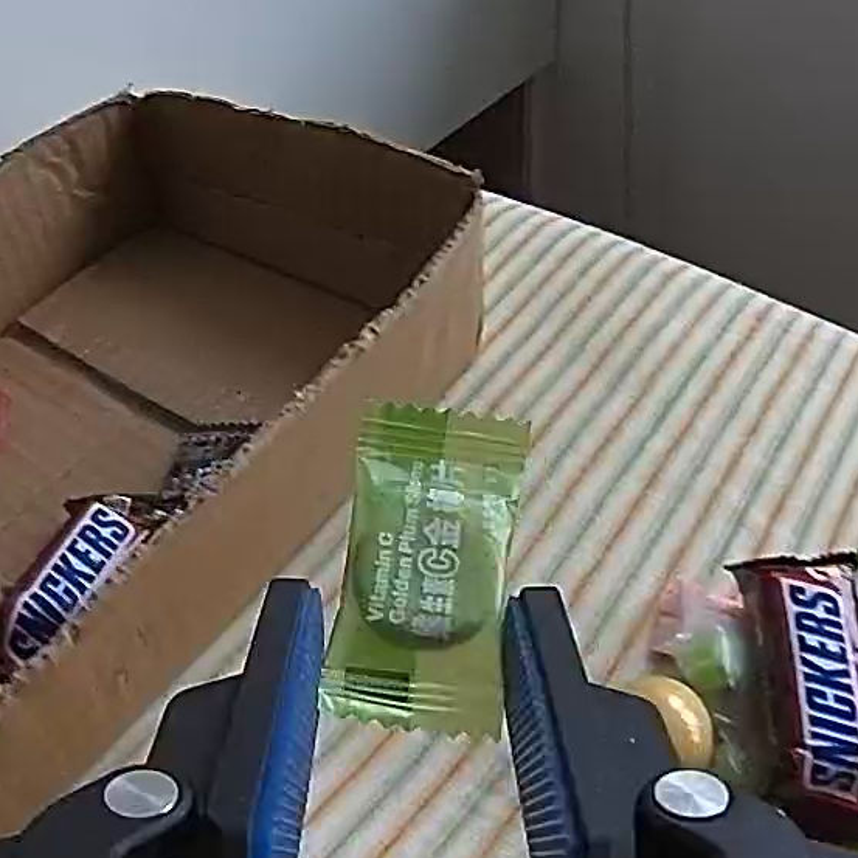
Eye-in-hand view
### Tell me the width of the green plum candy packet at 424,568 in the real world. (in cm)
2.1 cm

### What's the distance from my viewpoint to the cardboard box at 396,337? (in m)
0.245 m

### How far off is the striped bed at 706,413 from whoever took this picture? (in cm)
29.1 cm

